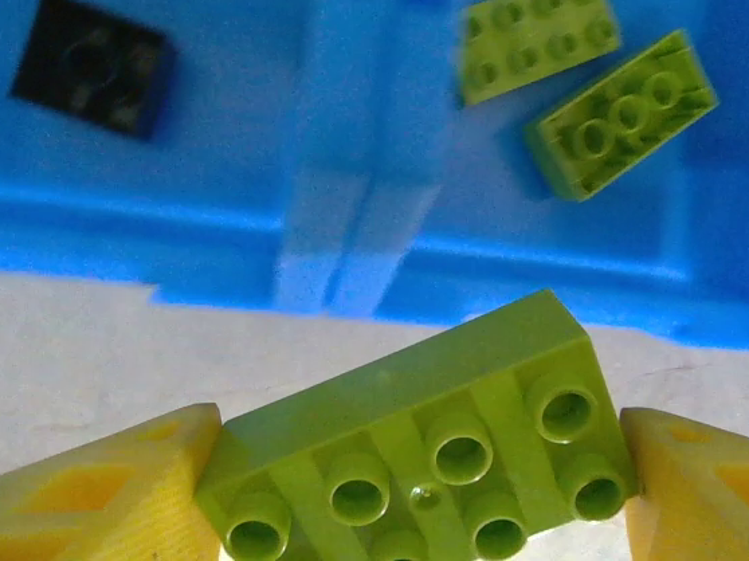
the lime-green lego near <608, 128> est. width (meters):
0.03
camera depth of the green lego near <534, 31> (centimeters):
19
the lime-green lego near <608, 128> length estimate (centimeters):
7
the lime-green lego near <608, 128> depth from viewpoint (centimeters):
18
